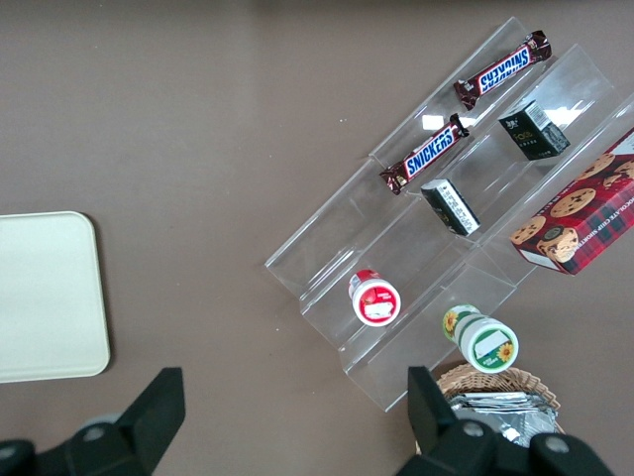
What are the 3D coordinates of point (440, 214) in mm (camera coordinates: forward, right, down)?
(487, 145, -25)

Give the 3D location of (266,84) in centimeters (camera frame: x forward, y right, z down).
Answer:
(57.1, -8.1, -21.8)

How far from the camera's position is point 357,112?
1.911 feet

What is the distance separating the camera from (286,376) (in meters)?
0.623

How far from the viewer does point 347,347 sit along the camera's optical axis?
560mm

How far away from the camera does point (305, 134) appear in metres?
0.582

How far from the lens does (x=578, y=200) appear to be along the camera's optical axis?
39.9cm

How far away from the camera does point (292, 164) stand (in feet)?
1.925

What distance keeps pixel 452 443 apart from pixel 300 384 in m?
0.567

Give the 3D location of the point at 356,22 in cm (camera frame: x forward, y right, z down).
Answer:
(56.9, 4.8, -30.6)

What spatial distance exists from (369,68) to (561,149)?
0.916 feet

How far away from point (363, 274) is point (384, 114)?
26.0cm

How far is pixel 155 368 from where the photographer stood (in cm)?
64.8

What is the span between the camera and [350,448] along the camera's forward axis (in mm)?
642

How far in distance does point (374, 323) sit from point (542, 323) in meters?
0.356

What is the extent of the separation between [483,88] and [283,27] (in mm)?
291

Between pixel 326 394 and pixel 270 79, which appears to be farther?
pixel 326 394

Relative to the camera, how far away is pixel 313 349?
0.619 meters

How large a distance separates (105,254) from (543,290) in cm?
67.1

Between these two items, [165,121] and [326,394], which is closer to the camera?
[165,121]
